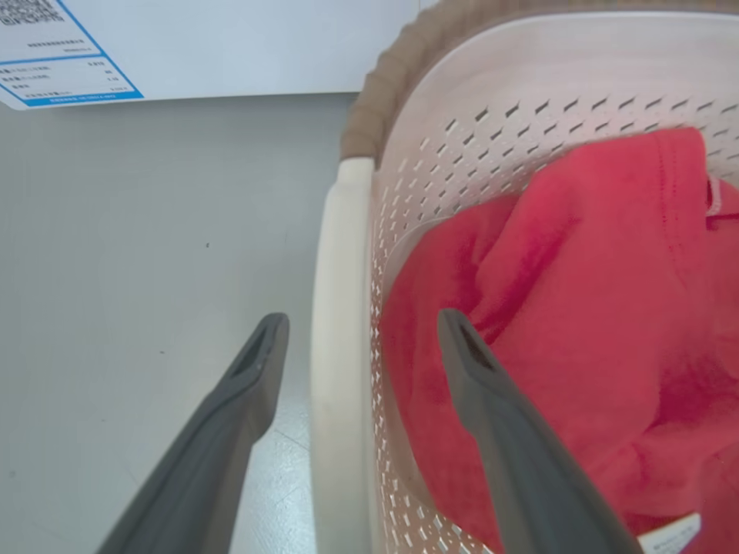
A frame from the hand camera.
Q: which one closer to camera, the floor at 71,308 or the spot at pixel 552,194?
[A] the floor at 71,308 [B] the spot at pixel 552,194
A: B
Q: How far off is the red garment at 610,308 from whoever took this picture?
[A] 5.6 inches [B] 10.7 inches [C] 20.1 inches [D] 38.0 inches
A: A
Q: The spot at pixel 226,123 is how far from the camera?
[A] 4.4 inches [B] 9.4 inches [C] 2.0 inches
A: B
Q: depth check: the spot at pixel 626,275 vs the spot at pixel 195,107, which is farther
[A] the spot at pixel 626,275 [B] the spot at pixel 195,107
A: B
Q: Tell me the distance between the camera and the spot at pixel 426,184.
[A] 4.1 inches [B] 6.5 inches [C] 2.6 inches
A: B
Q: distance camera the spot at pixel 556,188
[A] 6.2 inches [B] 10.9 inches
A: A
Q: is the spot at pixel 9,453 closer than 20 inches to the camera
[A] Yes [B] No
A: A
